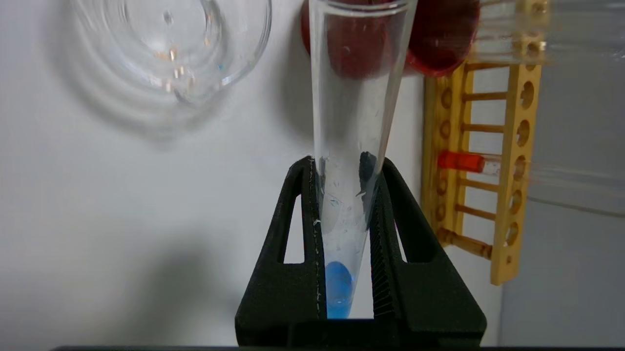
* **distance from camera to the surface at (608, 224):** 37.9cm
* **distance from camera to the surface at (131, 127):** 17.6cm
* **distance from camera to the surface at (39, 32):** 14.8cm
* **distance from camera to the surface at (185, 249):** 20.4cm
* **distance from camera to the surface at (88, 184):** 16.9cm
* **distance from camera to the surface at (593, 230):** 39.2cm
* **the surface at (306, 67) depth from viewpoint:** 23.3cm
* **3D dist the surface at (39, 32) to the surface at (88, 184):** 7.5cm
